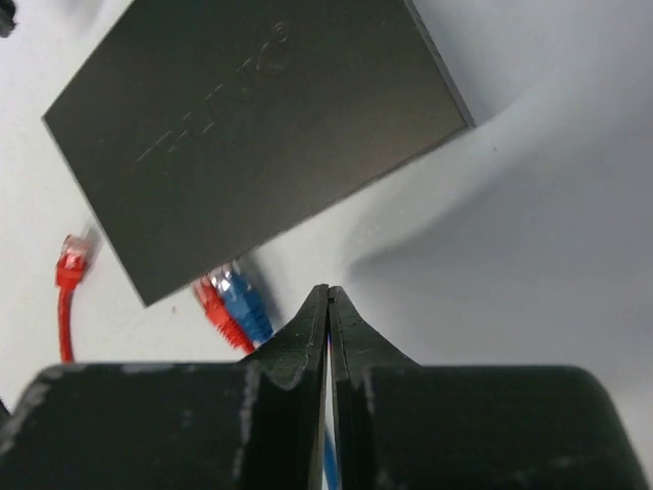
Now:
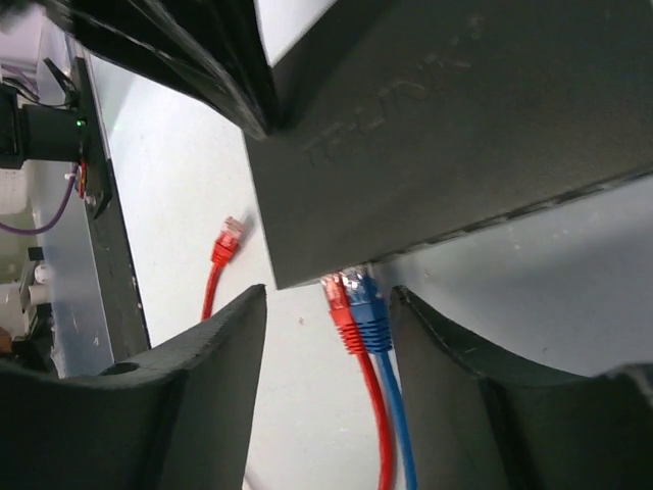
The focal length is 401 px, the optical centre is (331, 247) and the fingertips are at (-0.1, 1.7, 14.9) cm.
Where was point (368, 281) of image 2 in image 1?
[236, 276]
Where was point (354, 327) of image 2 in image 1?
[233, 322]
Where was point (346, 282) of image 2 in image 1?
[215, 282]
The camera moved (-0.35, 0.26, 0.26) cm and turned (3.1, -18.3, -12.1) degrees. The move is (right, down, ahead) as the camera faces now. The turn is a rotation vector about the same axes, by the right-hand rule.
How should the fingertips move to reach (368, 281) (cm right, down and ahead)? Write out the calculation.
In image 1: (236, 276)
Lens distortion: small
Without the rotation = (236, 276) rotated by (-3.1, 18.3, 12.1) degrees = (359, 290)
Disparity in x = 359 - 368 = -9 px, too small to triangulate
Estimated depth ≈ 16.3 cm
Right of the camera = (x - centre x) * depth / focal length = (368 - 331) * 16.3 / 401 = 1.5 cm
Down from the camera = (y - centre y) * depth / focal length = (281 - 247) * 16.3 / 401 = 1.4 cm
From the fingertips = (right, down, depth) - fingertips = (1.5, 1.4, 16.3) - (-0.1, 1.7, 14.9) = (1.6, -0.3, 1.4) cm
Between the fingers? maybe
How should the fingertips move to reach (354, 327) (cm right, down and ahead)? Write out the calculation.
In image 1: (233, 322)
Lens distortion: small
Without the rotation = (233, 322) rotated by (-3.1, 18.3, 12.1) degrees = (346, 334)
Disparity in x = 346 - 354 = -8 px, too small to triangulate
Estimated depth ≈ 17.0 cm
Right of the camera = (x - centre x) * depth / focal length = (354 - 331) * 17.0 / 401 = 1.0 cm
Down from the camera = (y - centre y) * depth / focal length = (327 - 247) * 17.0 / 401 = 3.4 cm
From the fingertips = (right, down, depth) - fingertips = (1.0, 3.4, 17.0) - (-0.1, 1.7, 14.9) = (1.1, 1.7, 2.1) cm
Between the fingers? no
